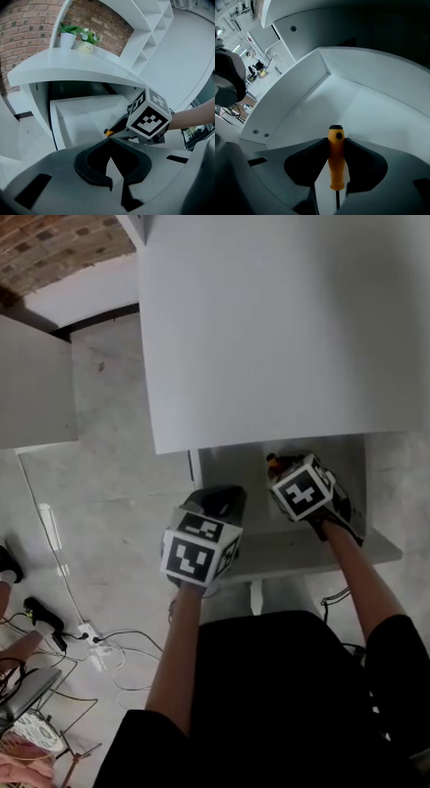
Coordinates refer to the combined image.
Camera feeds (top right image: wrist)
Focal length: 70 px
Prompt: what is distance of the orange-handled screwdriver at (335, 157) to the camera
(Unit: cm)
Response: around 9.6cm

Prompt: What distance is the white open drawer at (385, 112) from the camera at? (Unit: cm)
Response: around 10.3cm

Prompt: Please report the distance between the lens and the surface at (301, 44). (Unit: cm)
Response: around 14.5cm

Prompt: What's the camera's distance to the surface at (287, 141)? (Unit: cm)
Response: around 15.9cm

